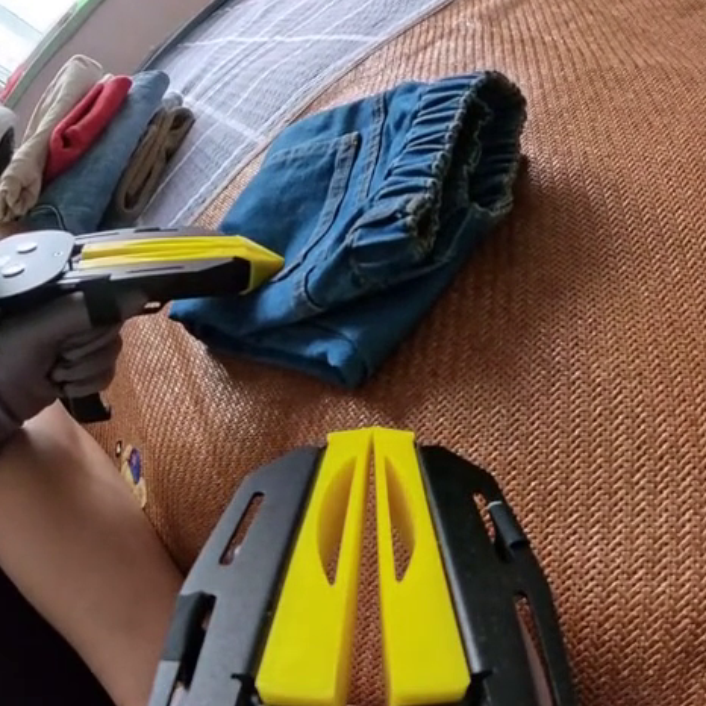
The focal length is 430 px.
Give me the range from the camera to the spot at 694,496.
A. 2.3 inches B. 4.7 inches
B

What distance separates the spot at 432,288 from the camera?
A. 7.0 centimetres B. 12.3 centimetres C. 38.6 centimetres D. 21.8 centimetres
D

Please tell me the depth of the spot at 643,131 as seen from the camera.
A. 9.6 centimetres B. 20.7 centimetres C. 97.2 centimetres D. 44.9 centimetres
B

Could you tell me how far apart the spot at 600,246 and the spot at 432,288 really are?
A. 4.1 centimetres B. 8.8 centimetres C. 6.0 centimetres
B

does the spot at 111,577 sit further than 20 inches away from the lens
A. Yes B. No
B

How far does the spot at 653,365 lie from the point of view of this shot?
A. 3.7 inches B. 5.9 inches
B

